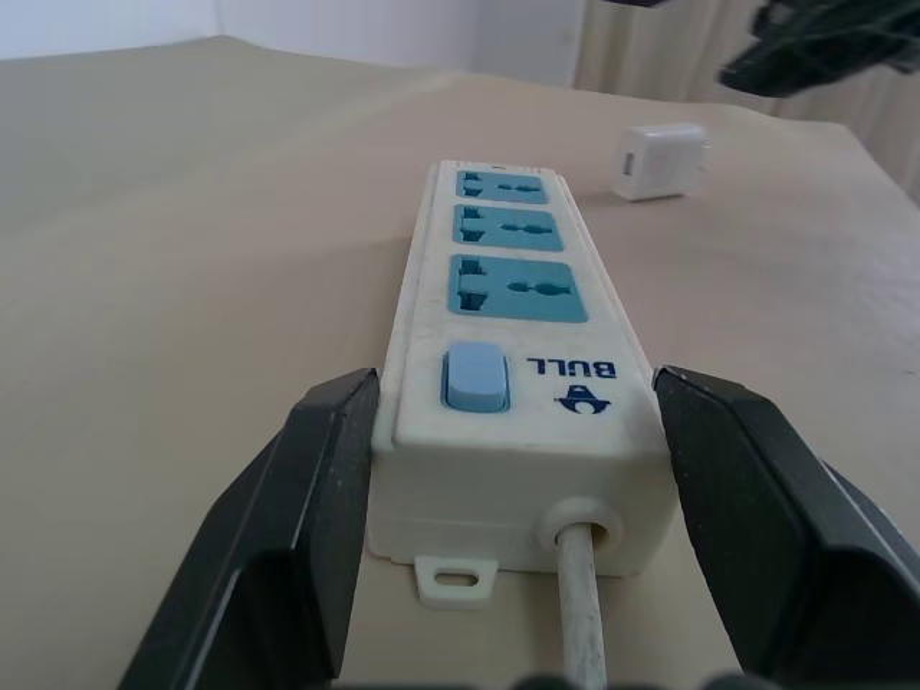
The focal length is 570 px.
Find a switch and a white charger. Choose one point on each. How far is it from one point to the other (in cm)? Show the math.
Switch: at (477, 370), depth ~ 10.8 cm
White charger: at (659, 157), depth ~ 30.1 cm
Difference in the image plane ~ 14.7 cm
Depth difference = 30.1 - 10.8 = 19.3 cm
Straight-line distance = sqrt(difference in the image plane**2 + depth difference**2) = sqrt(14.7**2 + 19.3**2) = 24.3 cm
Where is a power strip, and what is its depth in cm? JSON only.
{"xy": [519, 431], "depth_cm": 10.0}
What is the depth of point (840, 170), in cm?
44.2
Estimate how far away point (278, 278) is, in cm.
21.1
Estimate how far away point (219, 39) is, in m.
0.78
